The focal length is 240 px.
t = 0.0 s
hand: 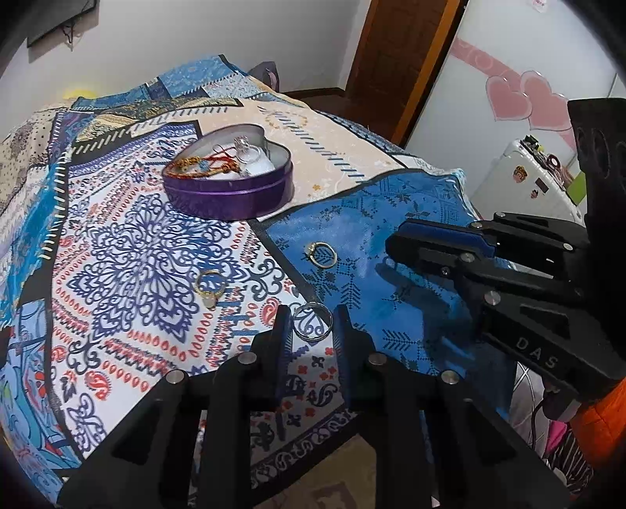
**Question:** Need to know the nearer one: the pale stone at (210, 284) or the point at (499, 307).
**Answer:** The point at (499, 307)

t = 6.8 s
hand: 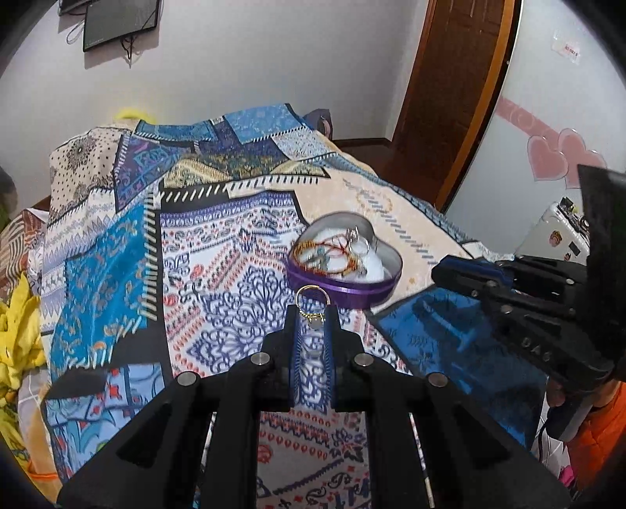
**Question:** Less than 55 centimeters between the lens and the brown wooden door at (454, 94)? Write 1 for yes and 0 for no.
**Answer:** 0

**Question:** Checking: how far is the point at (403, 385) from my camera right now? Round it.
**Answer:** 7 centimeters

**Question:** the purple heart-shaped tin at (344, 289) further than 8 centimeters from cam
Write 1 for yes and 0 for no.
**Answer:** 1

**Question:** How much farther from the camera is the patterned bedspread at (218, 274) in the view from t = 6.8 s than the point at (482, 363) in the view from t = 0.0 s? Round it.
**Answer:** 9 centimeters

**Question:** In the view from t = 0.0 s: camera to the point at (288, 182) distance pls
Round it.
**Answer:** 17 centimeters

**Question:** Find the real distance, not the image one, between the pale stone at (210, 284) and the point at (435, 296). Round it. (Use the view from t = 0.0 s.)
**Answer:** 15 centimeters

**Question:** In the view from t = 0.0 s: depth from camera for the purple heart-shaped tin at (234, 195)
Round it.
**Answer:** 15 centimeters

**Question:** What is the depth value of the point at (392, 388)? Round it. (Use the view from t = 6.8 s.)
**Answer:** 6 centimeters

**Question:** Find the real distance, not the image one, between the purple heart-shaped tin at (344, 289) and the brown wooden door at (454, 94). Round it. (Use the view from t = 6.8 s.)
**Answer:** 193 centimeters

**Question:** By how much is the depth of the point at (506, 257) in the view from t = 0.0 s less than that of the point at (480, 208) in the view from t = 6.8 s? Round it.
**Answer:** 90 centimeters

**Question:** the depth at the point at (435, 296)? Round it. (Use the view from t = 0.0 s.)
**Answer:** 15 centimeters

